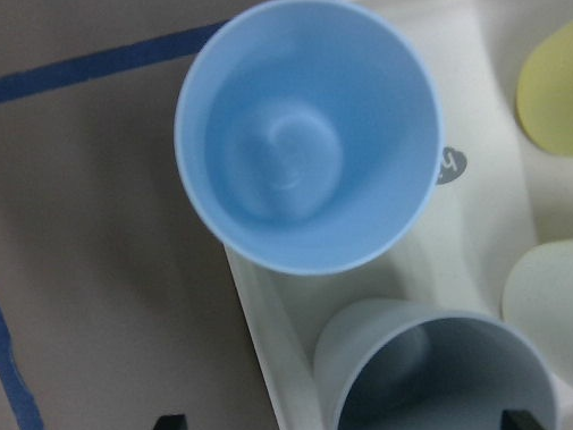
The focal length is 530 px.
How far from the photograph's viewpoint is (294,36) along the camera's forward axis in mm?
170

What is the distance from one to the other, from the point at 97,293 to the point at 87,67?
3.77 inches

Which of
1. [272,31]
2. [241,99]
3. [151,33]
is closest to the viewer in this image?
[272,31]

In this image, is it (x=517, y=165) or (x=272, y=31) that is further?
(x=517, y=165)

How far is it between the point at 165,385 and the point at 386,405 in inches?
3.98

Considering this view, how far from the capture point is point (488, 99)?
0.803 feet

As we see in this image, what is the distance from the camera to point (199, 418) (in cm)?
23.6

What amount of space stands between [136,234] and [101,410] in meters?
0.080

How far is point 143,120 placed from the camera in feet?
0.750

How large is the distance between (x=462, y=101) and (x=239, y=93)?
0.107m

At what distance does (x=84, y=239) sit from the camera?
0.227 metres

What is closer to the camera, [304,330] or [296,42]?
[296,42]

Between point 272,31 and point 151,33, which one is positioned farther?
point 151,33

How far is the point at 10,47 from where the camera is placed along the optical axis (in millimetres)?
222

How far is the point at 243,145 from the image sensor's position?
0.226 metres

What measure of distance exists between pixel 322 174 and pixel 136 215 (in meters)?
0.082

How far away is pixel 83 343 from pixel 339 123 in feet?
0.476

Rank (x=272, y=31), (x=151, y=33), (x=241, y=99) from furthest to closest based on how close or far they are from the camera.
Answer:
(x=151, y=33) → (x=241, y=99) → (x=272, y=31)

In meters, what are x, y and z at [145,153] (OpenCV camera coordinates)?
(-0.060, -0.026, 0.229)

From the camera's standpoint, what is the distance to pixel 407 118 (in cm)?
17.0

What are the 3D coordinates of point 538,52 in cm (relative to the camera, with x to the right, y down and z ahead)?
(11.0, -7.1, 23.0)

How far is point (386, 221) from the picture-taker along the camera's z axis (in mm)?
168

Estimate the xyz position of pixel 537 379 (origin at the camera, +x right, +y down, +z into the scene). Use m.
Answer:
(0.092, 0.060, 0.188)
